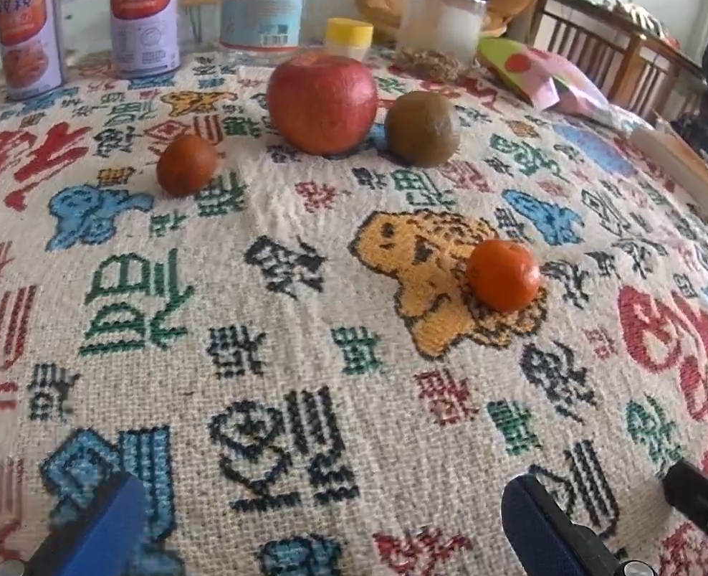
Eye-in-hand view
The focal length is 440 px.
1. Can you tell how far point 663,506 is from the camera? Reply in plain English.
The estimated depth of point 663,506 from the camera is 13.0 centimeters.
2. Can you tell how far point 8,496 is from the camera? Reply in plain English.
The estimated depth of point 8,496 from the camera is 9.4 centimeters.
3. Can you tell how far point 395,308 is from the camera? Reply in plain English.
The estimated depth of point 395,308 from the camera is 17.6 centimeters.
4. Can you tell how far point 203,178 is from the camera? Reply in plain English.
The estimated depth of point 203,178 from the camera is 20.3 centimeters.
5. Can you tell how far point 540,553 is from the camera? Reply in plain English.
The estimated depth of point 540,553 from the camera is 8.1 centimeters.
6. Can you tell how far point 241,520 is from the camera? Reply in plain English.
The estimated depth of point 241,520 from the camera is 10.8 centimeters.
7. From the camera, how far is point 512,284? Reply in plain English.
Point 512,284 lies at roughly 17.4 centimeters from the camera.
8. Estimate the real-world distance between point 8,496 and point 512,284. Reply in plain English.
The straight-line distance between point 8,496 and point 512,284 is 19.9 centimeters.
